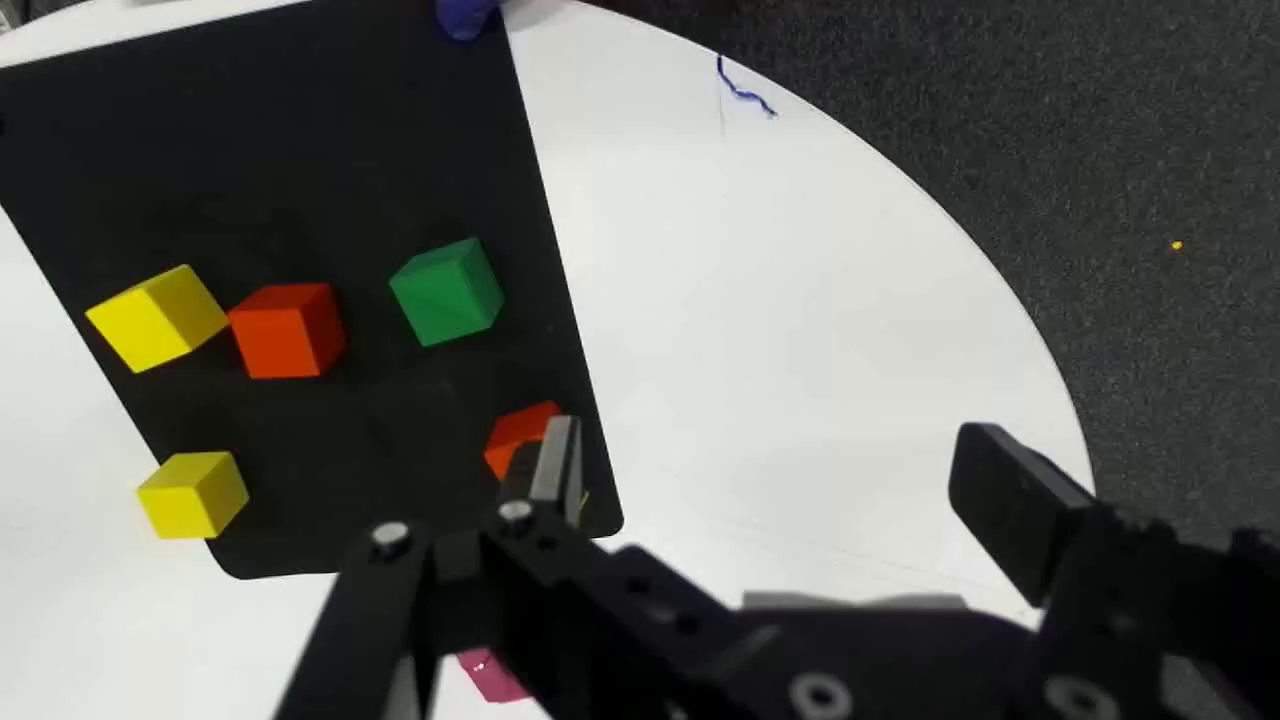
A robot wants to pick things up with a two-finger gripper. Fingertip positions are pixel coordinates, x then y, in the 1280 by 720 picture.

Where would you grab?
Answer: [[145, 459], [246, 520]]

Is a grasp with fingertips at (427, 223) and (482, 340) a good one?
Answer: Yes

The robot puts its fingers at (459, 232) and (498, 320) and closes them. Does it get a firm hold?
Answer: Yes

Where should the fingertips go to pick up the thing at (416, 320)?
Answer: [[414, 229], [483, 338]]

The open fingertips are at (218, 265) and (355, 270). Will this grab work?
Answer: No

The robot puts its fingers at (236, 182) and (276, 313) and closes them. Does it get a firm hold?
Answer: No

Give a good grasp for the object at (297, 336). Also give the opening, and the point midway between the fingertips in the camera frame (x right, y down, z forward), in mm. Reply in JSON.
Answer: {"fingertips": [[277, 262], [307, 380]], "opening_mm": 88, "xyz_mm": [-234, -26, 494]}

